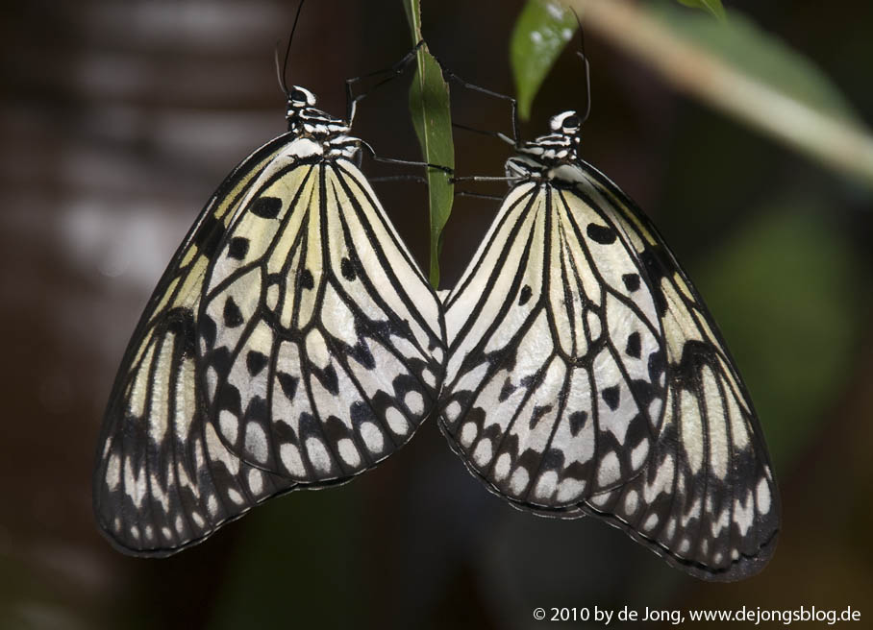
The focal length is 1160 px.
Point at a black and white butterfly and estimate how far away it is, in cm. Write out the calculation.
Position in the image: (270, 348)
Endpoints: (147, 551), (362, 144)
Apparent span = sqrt((362 - 147)^2 + (551 - 144)^2) = 460 px
Actual span: about 7.0 cm
Distance from the camera = focal length * actual span / apparent span = 1160 * 7.0 / 460 = 17.7 cm
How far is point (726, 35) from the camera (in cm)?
21.1
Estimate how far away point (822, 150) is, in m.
0.197
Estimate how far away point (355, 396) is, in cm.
17.8
